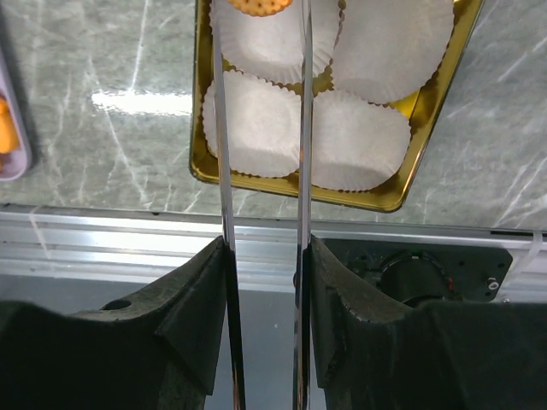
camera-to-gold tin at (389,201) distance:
11.0in
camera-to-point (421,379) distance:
1.4in
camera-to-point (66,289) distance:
16.1in
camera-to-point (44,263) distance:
15.4in
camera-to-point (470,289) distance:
14.1in
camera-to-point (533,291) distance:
14.4in
